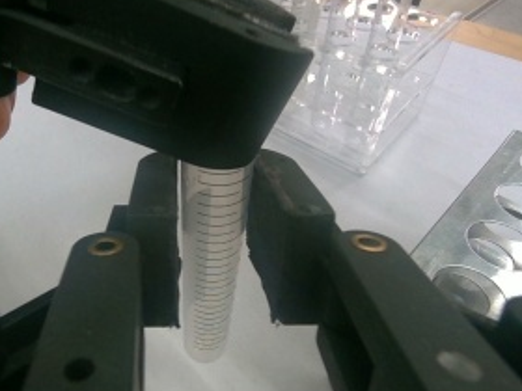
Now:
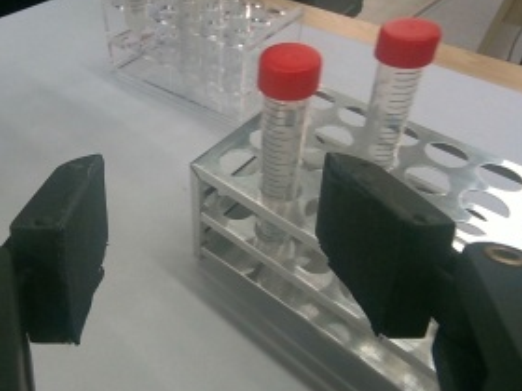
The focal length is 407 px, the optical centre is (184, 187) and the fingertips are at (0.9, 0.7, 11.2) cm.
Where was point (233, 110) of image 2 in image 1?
[350, 148]
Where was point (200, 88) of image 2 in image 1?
[304, 116]
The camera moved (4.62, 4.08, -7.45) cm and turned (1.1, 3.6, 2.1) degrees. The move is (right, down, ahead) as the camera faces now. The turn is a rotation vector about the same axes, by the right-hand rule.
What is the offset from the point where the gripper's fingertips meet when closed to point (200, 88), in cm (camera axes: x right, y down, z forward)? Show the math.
In image 1: (304, 116)
Lens distortion: small
Without the rotation = (304, 116) rotated by (-1.1, -3.6, -2.1) degrees = (274, 121)
Disparity in x = 274 - 200 = 74 px
Pixels from centre = 274 - 184 = 90 px
Depth = (focal length * move right - pixels from centre * move ahead) / disparity = (407 * 4.62 - 90 * (-7.45)) / 74 = (1880.34 - (-670.5)) / 74 = 2550.84 / 74 = 34.5 cm
Right of the camera = (x - centre x) * depth / focal length = (200 - 184) * 34.5 / 407 = 1.4 cm
Down from the camera = (y - centre y) * depth / focal length = (88 - 187) * 34.5 / 407 = -8.4 cm
Offset = (right, down, depth) - fingertips = (1.4, -8.4, 34.5) - (0.9, 0.7, 11.2) = (0.5, -9.1, 23.3) cm
Is that point where the fingertips would close? no
